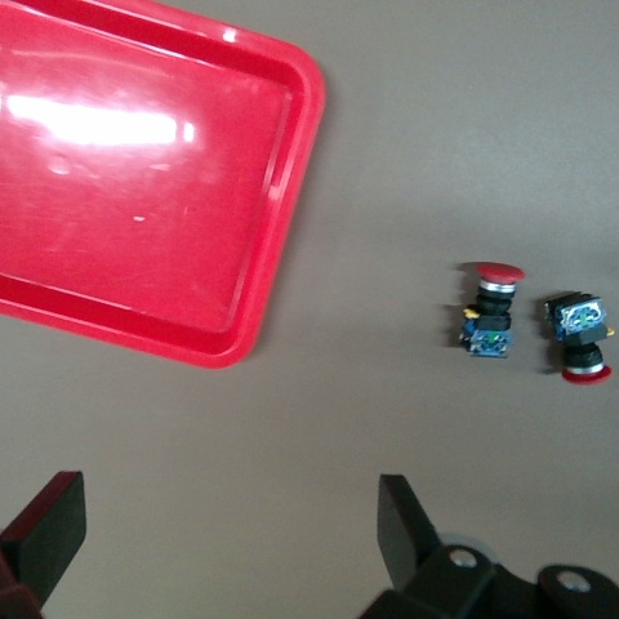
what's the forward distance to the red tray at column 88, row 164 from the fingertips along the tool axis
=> Roughly 26.5 cm ahead of the tips.
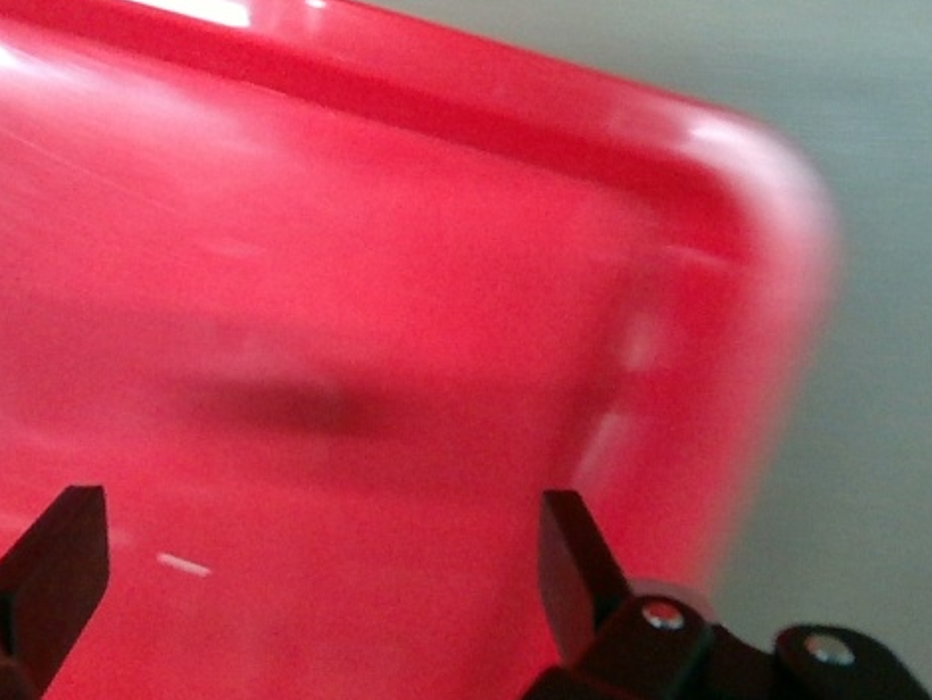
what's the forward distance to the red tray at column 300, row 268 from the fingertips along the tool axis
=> Roughly 3.8 cm ahead of the tips.
